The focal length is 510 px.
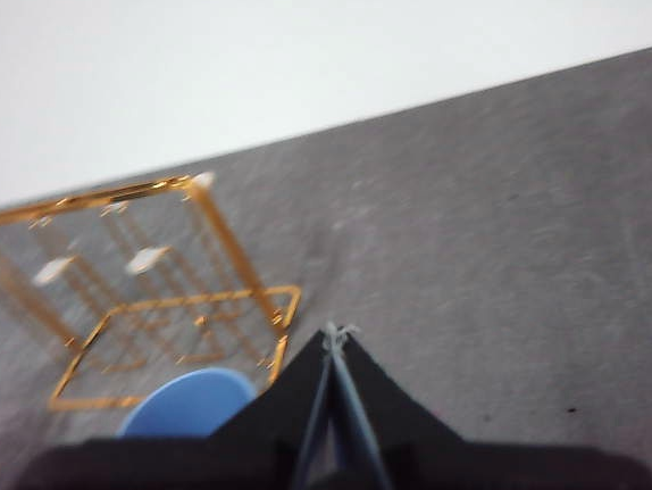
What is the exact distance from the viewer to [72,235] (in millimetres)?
758

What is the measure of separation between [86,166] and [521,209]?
71.7cm

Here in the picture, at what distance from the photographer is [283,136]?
808 mm

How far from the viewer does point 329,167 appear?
2.223ft

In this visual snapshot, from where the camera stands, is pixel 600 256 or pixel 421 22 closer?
pixel 600 256

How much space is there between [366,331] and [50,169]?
28.04 inches

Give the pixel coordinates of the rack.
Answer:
[239, 257]

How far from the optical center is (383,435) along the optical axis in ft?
0.27

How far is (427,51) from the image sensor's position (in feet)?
2.33

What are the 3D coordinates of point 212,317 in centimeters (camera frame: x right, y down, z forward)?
(-11.2, 7.2, 50.9)

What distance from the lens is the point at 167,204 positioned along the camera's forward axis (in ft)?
2.44

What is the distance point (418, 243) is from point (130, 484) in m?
0.46

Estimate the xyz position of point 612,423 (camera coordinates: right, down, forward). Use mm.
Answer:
(174, 108, 309)

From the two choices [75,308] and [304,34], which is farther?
[304,34]

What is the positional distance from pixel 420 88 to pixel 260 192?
0.924 feet

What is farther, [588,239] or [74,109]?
[74,109]

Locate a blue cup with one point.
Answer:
[185,404]

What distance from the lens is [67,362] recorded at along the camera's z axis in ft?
1.72

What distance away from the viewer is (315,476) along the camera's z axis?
3.92 inches
